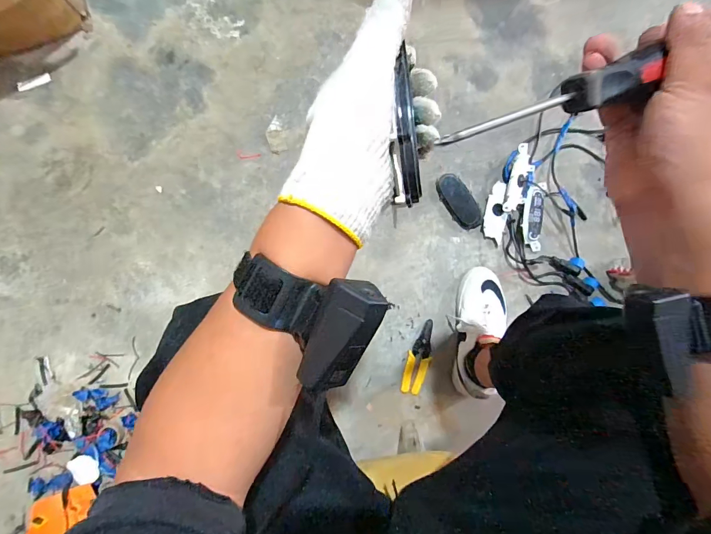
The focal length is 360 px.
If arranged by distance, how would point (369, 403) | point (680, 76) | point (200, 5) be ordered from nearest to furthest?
point (680, 76) < point (369, 403) < point (200, 5)

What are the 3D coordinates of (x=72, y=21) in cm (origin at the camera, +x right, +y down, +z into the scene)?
(-63.7, -55.2, 80.1)

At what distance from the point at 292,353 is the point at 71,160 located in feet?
2.847

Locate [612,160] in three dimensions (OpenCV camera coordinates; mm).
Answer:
(187, -77, 259)

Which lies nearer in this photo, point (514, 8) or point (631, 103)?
point (631, 103)

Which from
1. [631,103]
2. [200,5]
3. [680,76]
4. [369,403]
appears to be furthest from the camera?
[200,5]

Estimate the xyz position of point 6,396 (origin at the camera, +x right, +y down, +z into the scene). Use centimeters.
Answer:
(-71.6, 26.5, 73.1)

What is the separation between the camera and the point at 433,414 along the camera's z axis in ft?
2.540

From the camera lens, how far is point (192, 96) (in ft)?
2.705

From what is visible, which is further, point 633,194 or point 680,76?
point 633,194

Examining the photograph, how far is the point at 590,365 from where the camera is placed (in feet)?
1.147

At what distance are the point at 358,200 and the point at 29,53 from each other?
1066mm

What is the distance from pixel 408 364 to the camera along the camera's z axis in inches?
31.10

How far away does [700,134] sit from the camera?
0.698 ft

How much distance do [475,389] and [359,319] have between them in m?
0.593

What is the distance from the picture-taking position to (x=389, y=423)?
0.764 metres

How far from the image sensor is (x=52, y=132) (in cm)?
80.3

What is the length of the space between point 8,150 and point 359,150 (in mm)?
974

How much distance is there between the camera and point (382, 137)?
219 millimetres

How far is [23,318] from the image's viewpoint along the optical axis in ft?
2.417

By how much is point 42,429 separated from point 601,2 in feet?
5.107

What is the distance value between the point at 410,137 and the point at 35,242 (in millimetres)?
885

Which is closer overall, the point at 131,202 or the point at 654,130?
the point at 654,130
